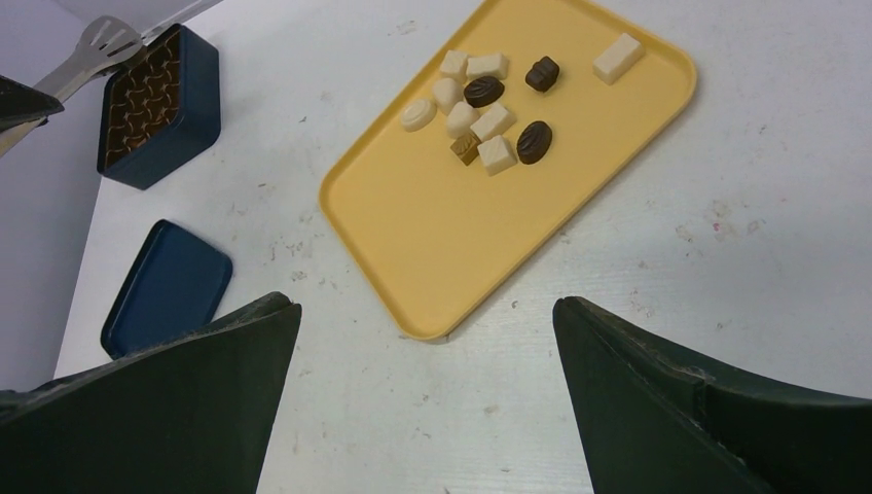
left or right from the jaws to the yellow tray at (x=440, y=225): right
fingertips → the cream cube at (x=495, y=149): 253 millimeters
distance, fingertips to the chocolate at (x=482, y=92): 299 millimeters
